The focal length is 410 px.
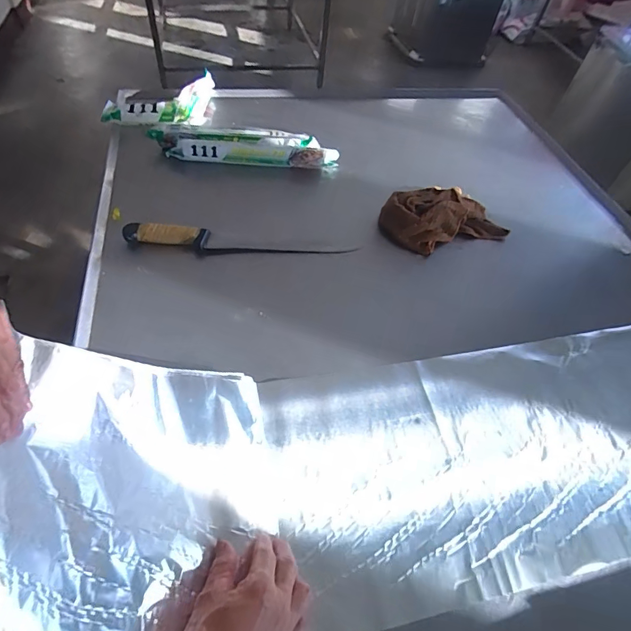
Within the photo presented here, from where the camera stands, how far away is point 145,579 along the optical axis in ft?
1.127

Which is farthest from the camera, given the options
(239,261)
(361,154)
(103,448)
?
(361,154)

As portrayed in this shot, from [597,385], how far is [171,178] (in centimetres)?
92.9

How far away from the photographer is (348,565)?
463mm

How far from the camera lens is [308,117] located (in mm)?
1072

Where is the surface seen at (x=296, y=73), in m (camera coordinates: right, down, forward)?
(-0.124, -1.508, 2.546)

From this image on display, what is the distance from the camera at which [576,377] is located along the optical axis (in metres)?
0.653

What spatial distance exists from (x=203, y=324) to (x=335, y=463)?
29.1 centimetres

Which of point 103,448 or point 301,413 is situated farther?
point 301,413

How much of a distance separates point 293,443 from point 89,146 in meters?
2.316

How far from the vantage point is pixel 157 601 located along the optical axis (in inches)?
13.45

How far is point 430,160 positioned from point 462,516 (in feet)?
2.615

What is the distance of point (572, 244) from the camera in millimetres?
846

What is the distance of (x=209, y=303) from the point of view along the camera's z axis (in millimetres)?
672

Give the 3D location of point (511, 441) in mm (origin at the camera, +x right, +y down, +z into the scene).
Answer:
(264, 169, 571)

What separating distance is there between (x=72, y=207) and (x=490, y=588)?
2.533m

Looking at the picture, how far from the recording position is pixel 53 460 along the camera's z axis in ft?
1.154

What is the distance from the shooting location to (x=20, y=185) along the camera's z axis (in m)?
2.231

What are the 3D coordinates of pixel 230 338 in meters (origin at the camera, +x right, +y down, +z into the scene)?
(-0.133, 0.034, 0.638)

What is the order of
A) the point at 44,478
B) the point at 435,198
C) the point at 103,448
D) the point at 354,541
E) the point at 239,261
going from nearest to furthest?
the point at 44,478
the point at 103,448
the point at 354,541
the point at 239,261
the point at 435,198

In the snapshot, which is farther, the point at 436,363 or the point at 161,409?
the point at 436,363

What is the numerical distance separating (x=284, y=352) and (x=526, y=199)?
0.681m
